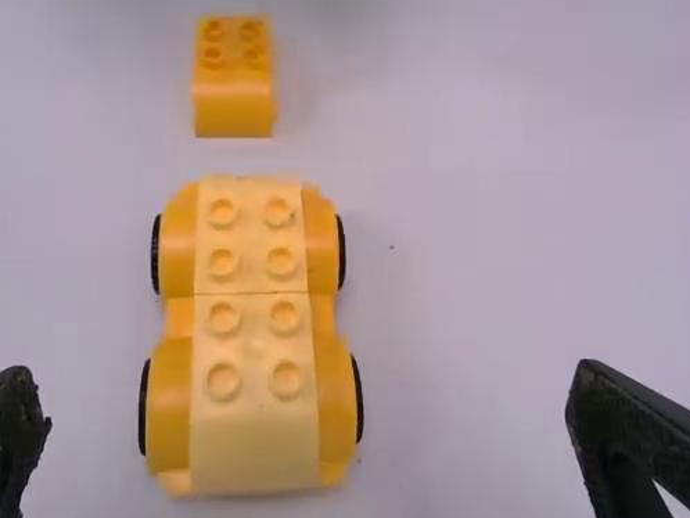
<question>Which side of the block at (x=233, y=79) is the black wheel at (x=359, y=396) on in the image, left or right?</question>
<answer>right</answer>
<question>To head to the black wheel at (x=359, y=396), should the block at (x=233, y=79) move down or up in the image?</question>
<answer>down</answer>
